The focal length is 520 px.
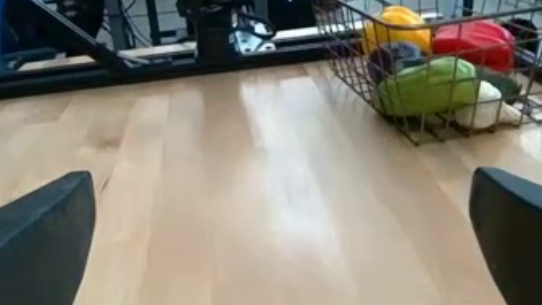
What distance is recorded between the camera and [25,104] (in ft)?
2.437

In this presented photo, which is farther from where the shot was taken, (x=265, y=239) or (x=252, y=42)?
(x=252, y=42)

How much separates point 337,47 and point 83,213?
2.234 ft

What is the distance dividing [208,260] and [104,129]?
12.16 inches

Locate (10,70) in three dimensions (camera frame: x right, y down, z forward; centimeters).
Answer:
(-43.9, -13.8, 84.4)

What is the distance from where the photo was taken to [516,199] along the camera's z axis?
97 millimetres

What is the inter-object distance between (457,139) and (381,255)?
0.654ft

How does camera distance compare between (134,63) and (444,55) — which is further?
(134,63)

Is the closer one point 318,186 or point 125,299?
point 125,299

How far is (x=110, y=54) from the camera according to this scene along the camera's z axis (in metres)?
0.780

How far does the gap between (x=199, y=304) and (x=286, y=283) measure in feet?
0.194

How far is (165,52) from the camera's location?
0.826m

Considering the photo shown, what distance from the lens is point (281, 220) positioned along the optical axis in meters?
0.423

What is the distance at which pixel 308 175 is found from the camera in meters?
0.485

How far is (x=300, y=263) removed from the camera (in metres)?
0.374

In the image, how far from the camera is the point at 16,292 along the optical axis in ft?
0.250

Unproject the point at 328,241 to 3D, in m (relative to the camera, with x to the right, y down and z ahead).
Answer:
(0.040, 0.063, 0.389)

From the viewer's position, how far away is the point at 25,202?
0.286 feet

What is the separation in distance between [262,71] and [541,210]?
26.92 inches

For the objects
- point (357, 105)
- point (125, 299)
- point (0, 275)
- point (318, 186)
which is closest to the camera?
point (0, 275)

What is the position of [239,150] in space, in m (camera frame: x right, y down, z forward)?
(-0.033, -0.002, 0.540)

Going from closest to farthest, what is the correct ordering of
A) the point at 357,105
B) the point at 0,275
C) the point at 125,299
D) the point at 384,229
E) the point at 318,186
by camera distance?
the point at 0,275, the point at 125,299, the point at 384,229, the point at 318,186, the point at 357,105

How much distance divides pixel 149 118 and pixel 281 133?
177mm
